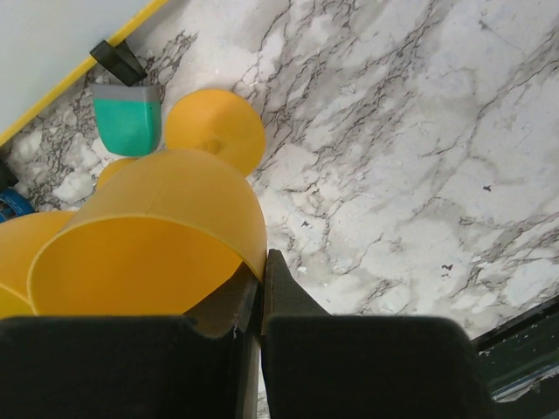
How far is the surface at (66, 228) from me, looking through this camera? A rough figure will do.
10 centimetres.

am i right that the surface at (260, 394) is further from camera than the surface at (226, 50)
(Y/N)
N.

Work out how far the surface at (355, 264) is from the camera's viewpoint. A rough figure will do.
32 centimetres.

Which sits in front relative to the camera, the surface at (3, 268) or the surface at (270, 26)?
The surface at (3, 268).

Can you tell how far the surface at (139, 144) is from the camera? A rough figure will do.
26 centimetres.

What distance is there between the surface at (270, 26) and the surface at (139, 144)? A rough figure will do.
13 centimetres.

